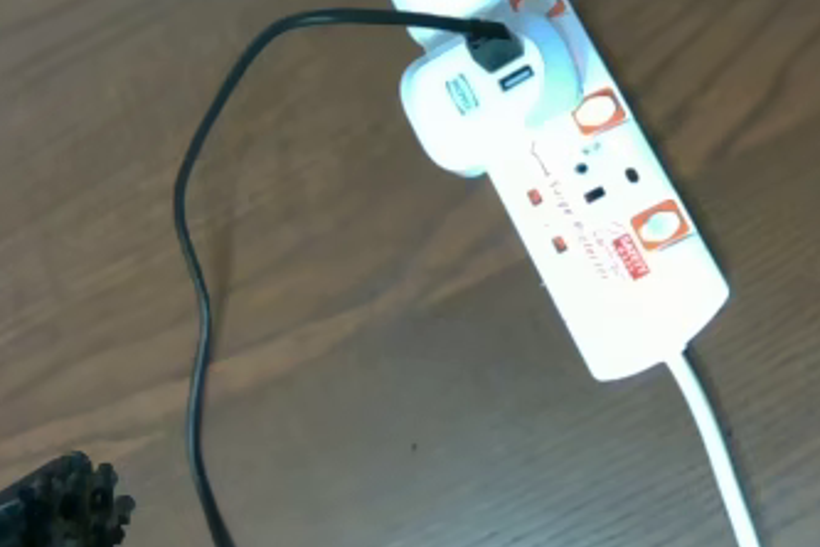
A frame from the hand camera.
Are you pointing at the white adapter @ <442, 124> closely enough that the miss is under 2in? yep
How much does the wrist need to advance for the fingertips to be even with the white adapter @ <442, 124> (inches)? A rough figure will do. Just the number. 9
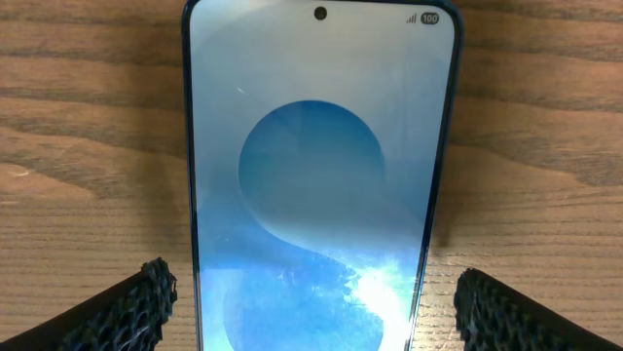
Are you pointing at the phone @ <321, 175> closely enough that the miss is under 0.7in? nope
